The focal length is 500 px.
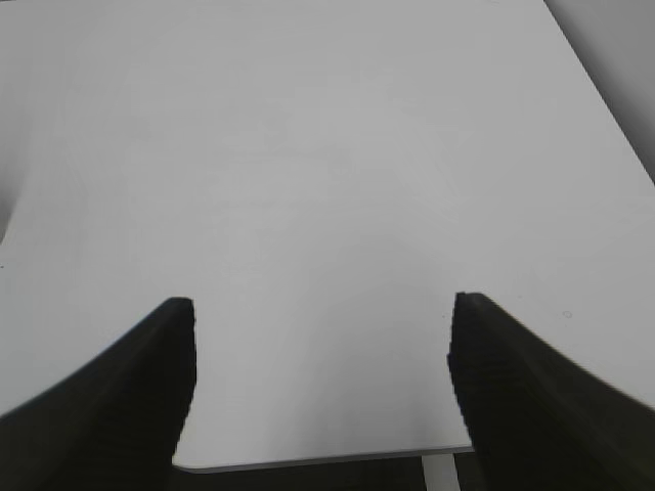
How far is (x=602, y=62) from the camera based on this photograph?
557mm

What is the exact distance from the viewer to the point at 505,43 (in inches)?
22.05

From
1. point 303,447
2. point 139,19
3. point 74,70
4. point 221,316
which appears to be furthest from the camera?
point 139,19

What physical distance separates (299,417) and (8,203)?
0.315 metres

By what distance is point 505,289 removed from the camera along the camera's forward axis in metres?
0.379

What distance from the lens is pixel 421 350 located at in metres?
0.352

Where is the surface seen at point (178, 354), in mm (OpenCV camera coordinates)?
(-32, 27, 107)

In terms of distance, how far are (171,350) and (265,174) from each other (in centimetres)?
35.8

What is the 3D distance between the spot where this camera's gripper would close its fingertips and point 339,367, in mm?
235

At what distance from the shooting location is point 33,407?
0.248 ft

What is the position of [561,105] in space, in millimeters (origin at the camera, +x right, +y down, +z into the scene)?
(228, -119, 499)

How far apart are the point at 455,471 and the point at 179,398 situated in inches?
10.35

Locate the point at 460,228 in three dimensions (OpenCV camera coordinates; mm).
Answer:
(107, 1, 413)

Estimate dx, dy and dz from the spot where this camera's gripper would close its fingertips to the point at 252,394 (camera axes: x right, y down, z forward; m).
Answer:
(-0.050, 0.086, 0.214)

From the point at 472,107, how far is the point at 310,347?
29.3cm

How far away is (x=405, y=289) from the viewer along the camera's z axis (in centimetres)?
38.0

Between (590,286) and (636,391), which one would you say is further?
(590,286)

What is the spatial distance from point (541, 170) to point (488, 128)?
0.066m

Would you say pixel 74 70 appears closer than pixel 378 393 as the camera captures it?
No

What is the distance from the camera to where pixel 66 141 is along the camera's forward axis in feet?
1.575

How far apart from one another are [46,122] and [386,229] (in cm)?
35.1

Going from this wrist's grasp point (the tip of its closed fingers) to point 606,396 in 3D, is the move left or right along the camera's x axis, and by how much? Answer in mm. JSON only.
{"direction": "right", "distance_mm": 43}

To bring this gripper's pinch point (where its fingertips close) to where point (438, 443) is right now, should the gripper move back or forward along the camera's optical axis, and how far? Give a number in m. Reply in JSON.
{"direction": "forward", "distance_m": 0.194}

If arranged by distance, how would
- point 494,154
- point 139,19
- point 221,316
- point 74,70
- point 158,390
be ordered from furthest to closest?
point 139,19
point 74,70
point 494,154
point 221,316
point 158,390

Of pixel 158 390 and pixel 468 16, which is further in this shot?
pixel 468 16

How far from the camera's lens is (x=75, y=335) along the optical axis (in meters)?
0.362

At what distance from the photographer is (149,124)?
49.3cm
